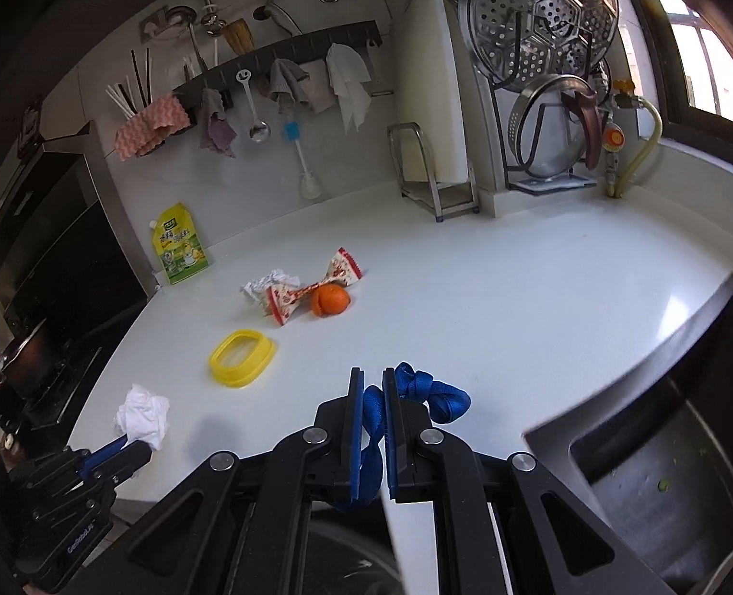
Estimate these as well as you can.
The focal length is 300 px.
Please report the distance between the lens and pixel column 201, row 291.
[A] 51.9 centimetres
[B] 84.4 centimetres
A
how far away is pixel column 201, row 291 from pixel column 503, row 409
[A] 55.0 centimetres
[B] 171.0 centimetres
[C] 97.0 centimetres
[D] 301.4 centimetres
A
Work out how far pixel column 298, row 537 is from the camera's viewpoint.
[A] 8.8 centimetres
[B] 4.2 centimetres
B
